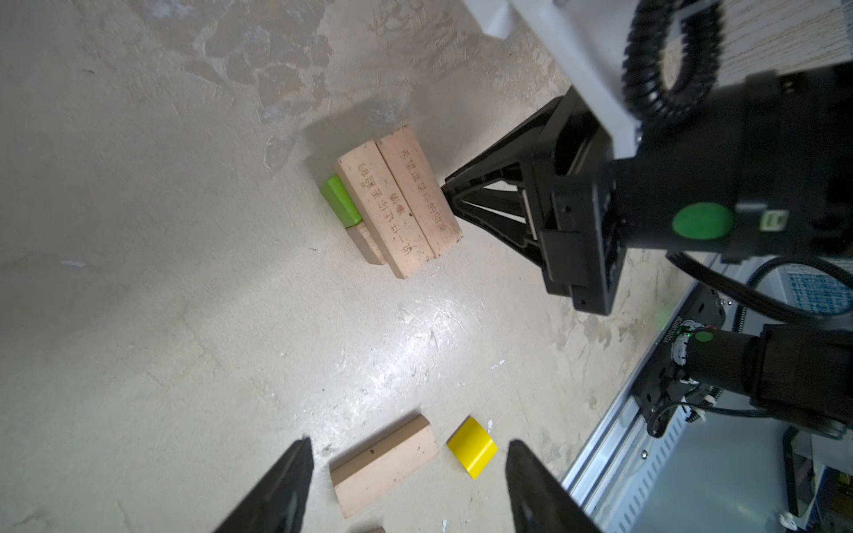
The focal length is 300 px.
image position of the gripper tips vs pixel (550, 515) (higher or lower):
Higher.
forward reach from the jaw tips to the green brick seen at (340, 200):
11.2 cm.
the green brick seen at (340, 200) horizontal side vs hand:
Left.
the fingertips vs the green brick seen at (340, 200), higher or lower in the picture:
Lower.
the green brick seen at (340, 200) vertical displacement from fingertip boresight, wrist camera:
3.6 cm up.
